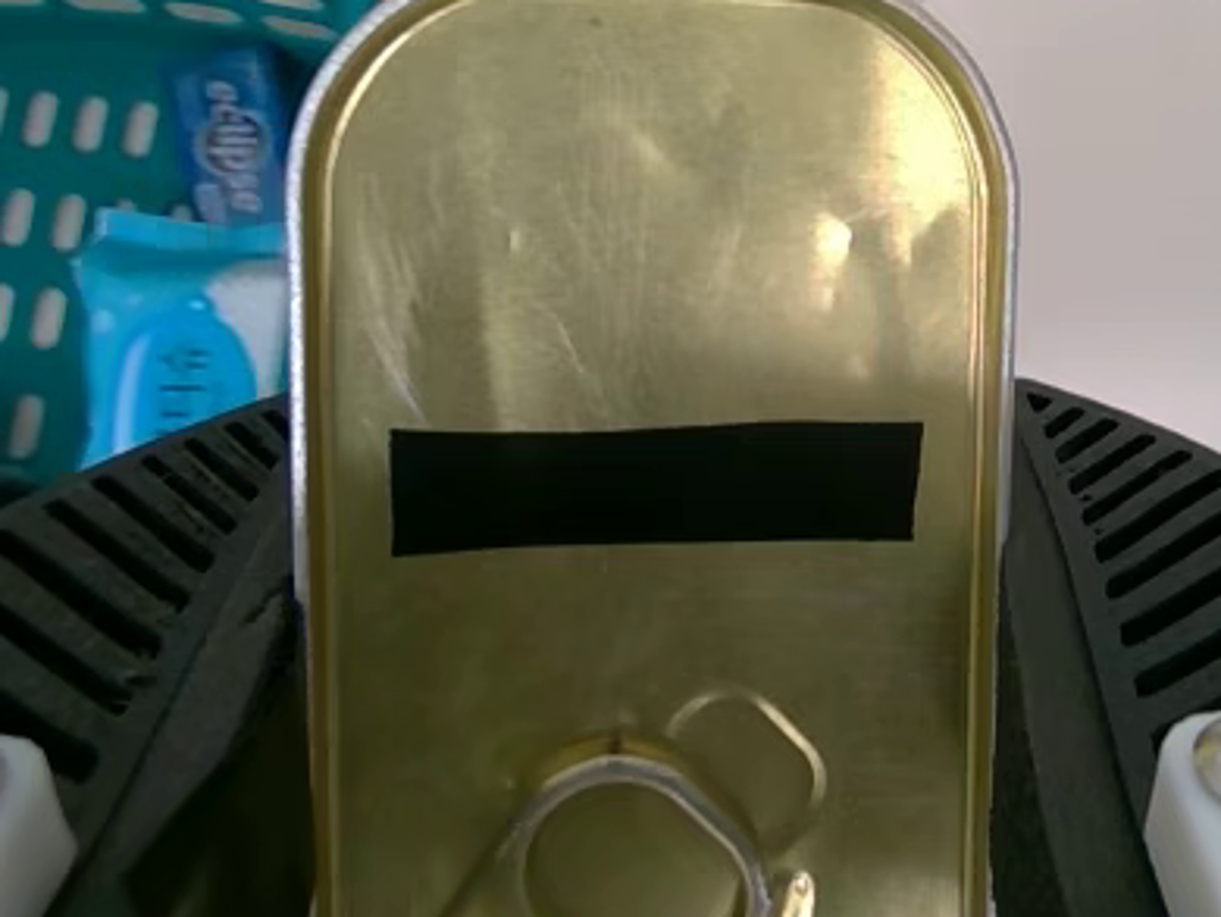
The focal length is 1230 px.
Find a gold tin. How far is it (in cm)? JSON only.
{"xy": [655, 721], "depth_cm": 9.8}
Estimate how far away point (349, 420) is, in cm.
9.5
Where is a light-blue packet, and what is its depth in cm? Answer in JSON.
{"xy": [183, 298], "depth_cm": 37.7}
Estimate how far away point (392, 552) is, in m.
0.10
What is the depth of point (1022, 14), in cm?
33.0
